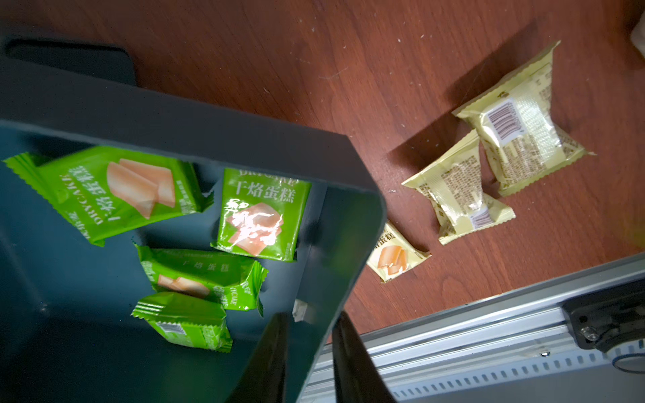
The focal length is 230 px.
Q1. So is the bright green cookie packet at pixel x=220, y=277 left of the fingers, or right of them?
A1. left

Q2. Quick one: depth of the bright green cookie packet at pixel x=220, y=277? Answer in centimeters. Just the number.
A2. 14.5

